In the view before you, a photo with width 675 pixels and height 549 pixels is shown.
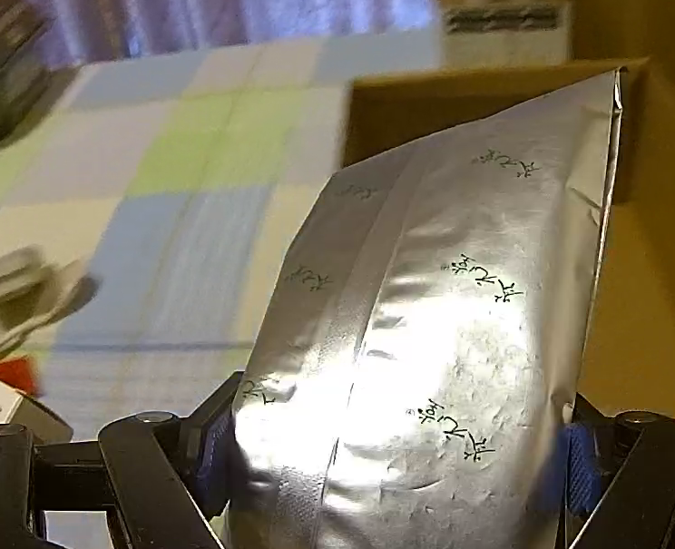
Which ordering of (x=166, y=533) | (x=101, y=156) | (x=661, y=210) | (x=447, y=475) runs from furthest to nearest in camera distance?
(x=101, y=156) > (x=661, y=210) > (x=447, y=475) > (x=166, y=533)

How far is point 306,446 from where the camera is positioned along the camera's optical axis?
0.111 meters

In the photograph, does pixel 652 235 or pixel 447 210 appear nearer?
pixel 447 210

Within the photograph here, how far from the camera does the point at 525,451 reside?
0.333ft

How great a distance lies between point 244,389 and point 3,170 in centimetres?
66.2

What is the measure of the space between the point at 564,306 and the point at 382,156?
5.8 cm

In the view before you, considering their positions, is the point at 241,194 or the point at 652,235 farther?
the point at 241,194

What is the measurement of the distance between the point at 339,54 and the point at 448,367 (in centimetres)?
68.2

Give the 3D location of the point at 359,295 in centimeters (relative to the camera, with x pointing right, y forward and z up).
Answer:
(0.4, 12.4, -0.4)

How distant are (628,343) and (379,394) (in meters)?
0.350

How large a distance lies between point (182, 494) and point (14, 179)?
67.0 centimetres

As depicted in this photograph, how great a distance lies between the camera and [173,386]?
445mm

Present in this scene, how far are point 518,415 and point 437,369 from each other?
0.051 feet

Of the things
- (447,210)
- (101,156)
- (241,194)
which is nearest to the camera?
(447,210)

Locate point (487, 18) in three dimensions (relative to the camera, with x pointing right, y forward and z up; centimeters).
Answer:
(13.8, 59.0, 23.7)

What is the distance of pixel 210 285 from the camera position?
1.665ft

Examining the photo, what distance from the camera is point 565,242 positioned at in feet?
0.388

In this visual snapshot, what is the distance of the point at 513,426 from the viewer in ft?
0.340

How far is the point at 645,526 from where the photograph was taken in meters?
0.064

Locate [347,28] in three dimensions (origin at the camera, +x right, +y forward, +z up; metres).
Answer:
(0.021, 1.639, 0.617)

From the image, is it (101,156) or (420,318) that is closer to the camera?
(420,318)

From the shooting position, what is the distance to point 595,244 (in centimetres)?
12.0

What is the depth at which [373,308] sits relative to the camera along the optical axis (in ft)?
0.398
